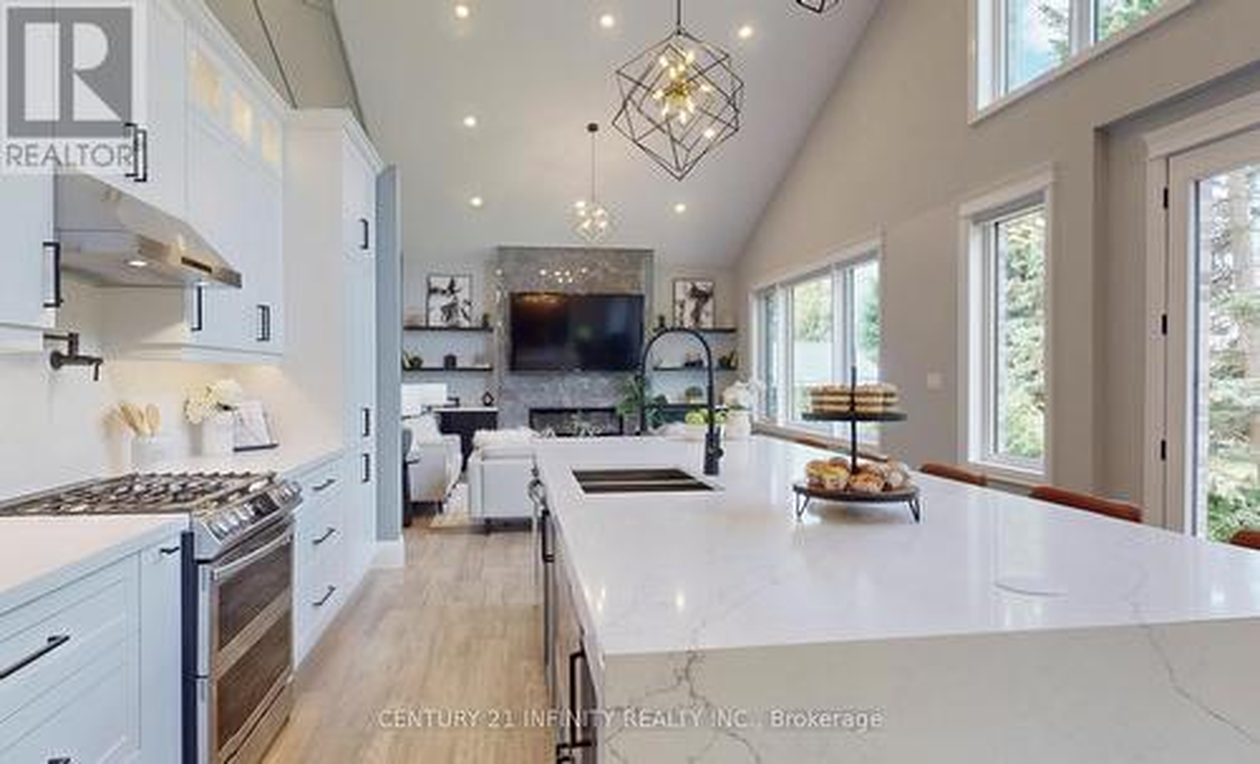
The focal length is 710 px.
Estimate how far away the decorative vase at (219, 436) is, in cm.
329.5
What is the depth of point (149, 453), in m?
2.865
